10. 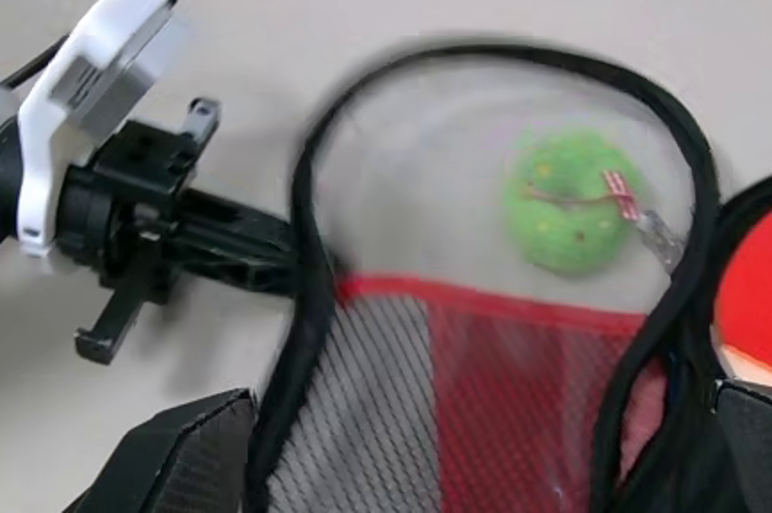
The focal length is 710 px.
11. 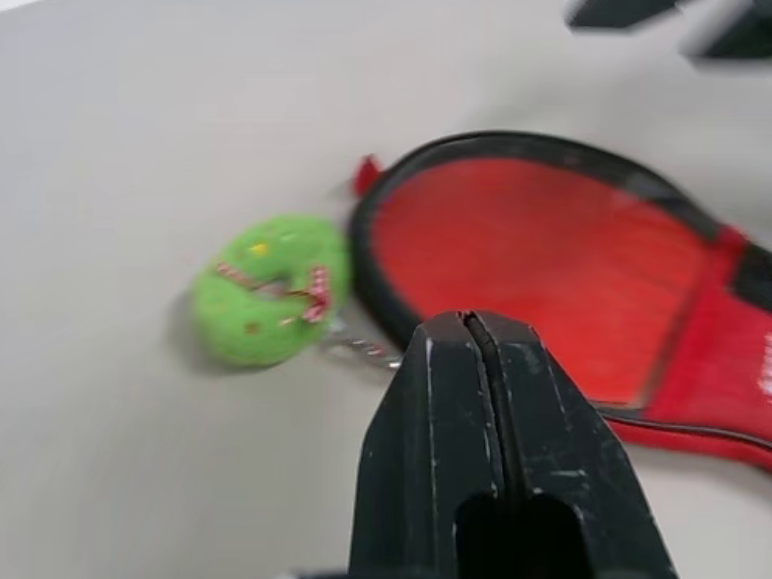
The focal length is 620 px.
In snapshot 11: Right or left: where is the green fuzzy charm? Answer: left
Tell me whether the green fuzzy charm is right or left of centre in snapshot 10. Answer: right
